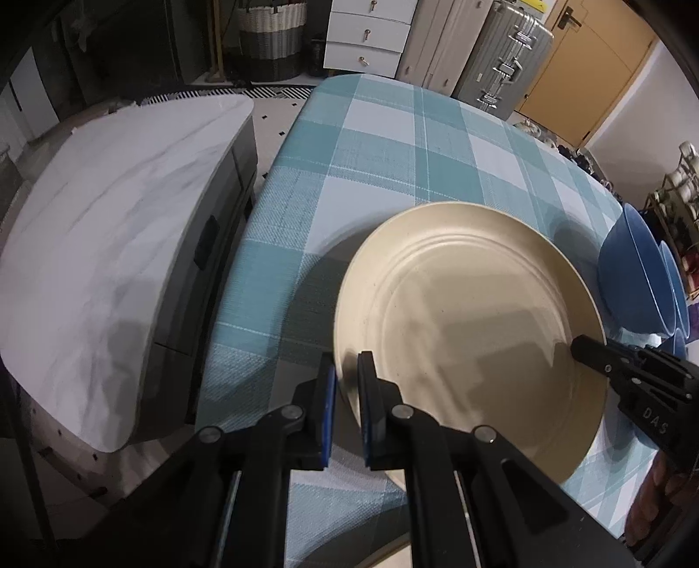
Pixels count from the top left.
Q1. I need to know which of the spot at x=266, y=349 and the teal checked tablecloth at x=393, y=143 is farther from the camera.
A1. the teal checked tablecloth at x=393, y=143

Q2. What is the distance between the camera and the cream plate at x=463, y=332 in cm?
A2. ~15.4 centimeters

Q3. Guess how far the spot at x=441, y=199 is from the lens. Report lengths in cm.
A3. ~21.6 centimeters

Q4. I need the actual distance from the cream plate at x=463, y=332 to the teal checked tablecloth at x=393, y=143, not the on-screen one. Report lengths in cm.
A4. ~19.2 centimeters

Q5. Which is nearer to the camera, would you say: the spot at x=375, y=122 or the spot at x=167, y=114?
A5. the spot at x=375, y=122

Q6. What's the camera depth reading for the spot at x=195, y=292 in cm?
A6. ~32.5 centimeters

